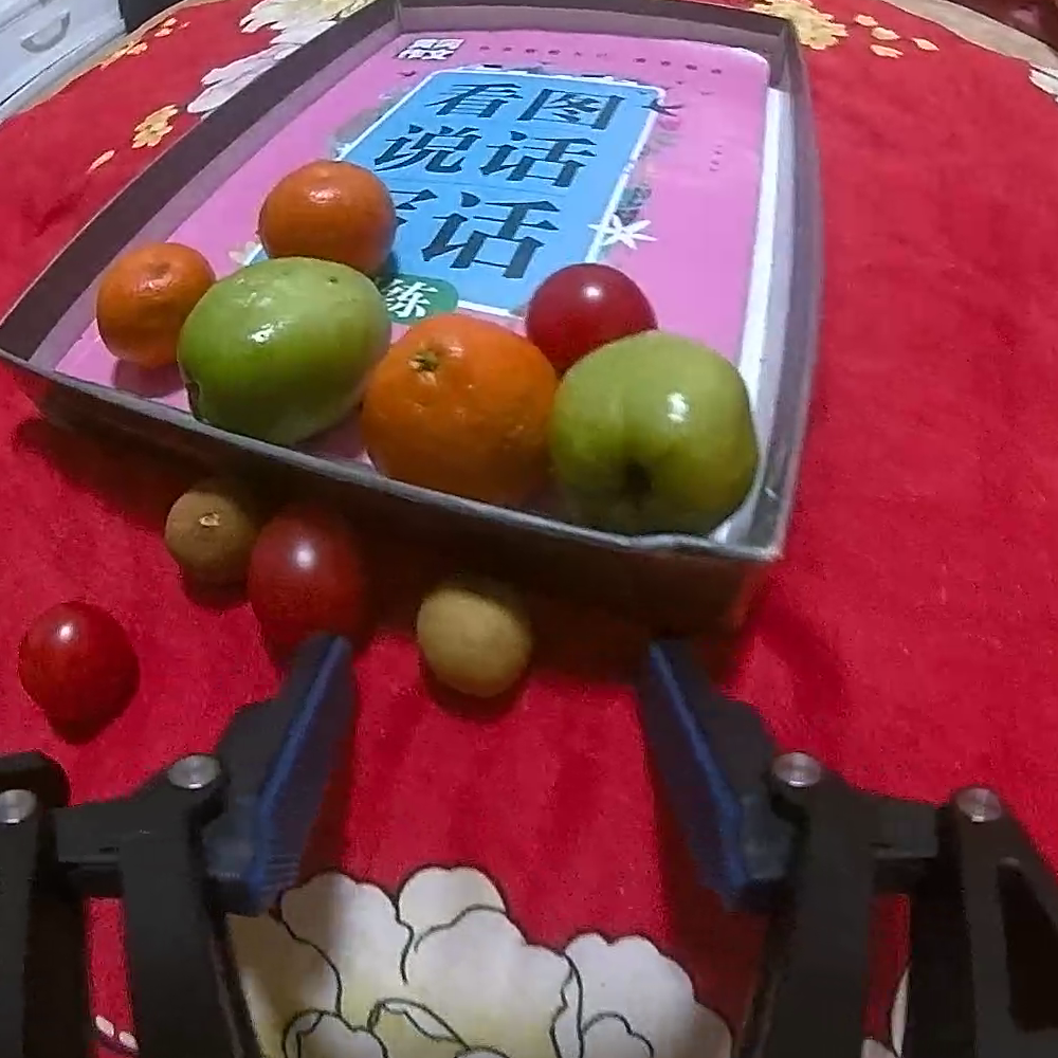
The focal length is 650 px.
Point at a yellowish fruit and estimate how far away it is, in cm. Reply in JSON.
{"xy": [475, 637], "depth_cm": 11.9}
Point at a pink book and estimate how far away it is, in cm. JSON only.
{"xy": [708, 182], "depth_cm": 20.7}
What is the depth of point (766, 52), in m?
0.26
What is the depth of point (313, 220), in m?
0.17
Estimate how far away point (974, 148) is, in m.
0.21
